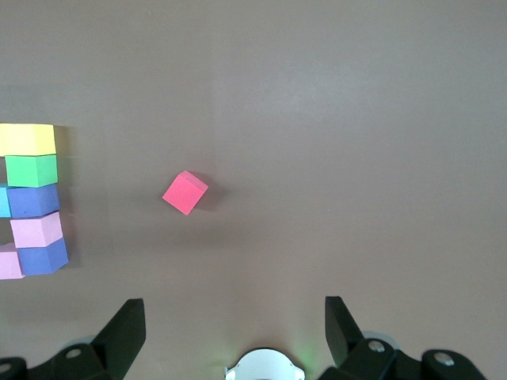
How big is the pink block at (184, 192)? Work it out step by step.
Physical span ~ 7.3 cm
Edges: (174, 207), (195, 177)
Apparent span = sqrt((195 - 174)**2 + (207 - 177)**2) = 37 px
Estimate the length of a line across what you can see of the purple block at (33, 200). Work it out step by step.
Physical span ~ 5.8 cm
Edges: (32, 188), (35, 216)
Apparent span = sqrt((35 - 32)**2 + (216 - 188)**2) = 28 px
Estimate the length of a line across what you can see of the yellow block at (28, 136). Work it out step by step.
Physical span ~ 6.0 cm
Edges: (28, 123), (28, 155)
Apparent span = 155 - 123 = 32 px
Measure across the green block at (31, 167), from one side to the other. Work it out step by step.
Physical span ~ 6.1 cm
Edges: (31, 156), (32, 187)
Apparent span = sqrt((32 - 31)**2 + (187 - 156)**2) = 31 px
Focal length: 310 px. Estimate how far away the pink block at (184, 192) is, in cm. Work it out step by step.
Distance = focal length * physical span / apparent span = 310 * 7.3 / 37 = 61.2 cm
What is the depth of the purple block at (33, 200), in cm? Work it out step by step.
Distance = focal length * physical span / apparent span = 310 * 5.8 / 28 = 64.2 cm
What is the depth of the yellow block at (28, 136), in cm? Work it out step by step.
Distance = focal length * physical span / apparent span = 310 * 6.0 / 32 = 58.1 cm
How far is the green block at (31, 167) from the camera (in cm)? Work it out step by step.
Distance = focal length * physical span / apparent span = 310 * 6.1 / 31 = 61.0 cm
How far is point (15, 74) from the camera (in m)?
0.617
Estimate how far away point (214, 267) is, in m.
0.690
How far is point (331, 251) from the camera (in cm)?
67.9
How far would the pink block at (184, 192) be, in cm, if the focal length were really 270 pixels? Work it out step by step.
Distance = focal length * physical span / apparent span = 270 * 7.3 / 37 = 53.3 cm
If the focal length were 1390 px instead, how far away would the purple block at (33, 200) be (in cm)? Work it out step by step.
Distance = focal length * physical span / apparent span = 1390 * 5.8 / 28 = 287.9 cm
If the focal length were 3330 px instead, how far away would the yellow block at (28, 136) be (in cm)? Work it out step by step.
Distance = focal length * physical span / apparent span = 3330 * 6.0 / 32 = 624.4 cm
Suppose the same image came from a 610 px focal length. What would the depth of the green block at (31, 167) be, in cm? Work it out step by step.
Distance = focal length * physical span / apparent span = 610 * 6.1 / 31 = 120.0 cm
